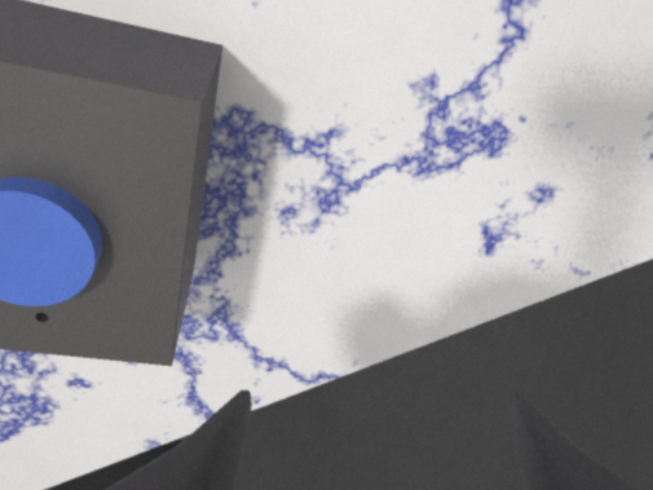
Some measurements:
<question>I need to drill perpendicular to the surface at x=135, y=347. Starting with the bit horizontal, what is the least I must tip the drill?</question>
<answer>Approx. 90°</answer>
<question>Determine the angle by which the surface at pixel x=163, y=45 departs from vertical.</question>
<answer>Approx. 0°</answer>
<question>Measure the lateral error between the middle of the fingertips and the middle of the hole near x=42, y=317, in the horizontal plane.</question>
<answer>Approx. 11.5 cm</answer>
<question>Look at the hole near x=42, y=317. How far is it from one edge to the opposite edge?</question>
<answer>Approx. 0.4 cm</answer>
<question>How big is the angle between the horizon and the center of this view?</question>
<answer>Approx. 59°</answer>
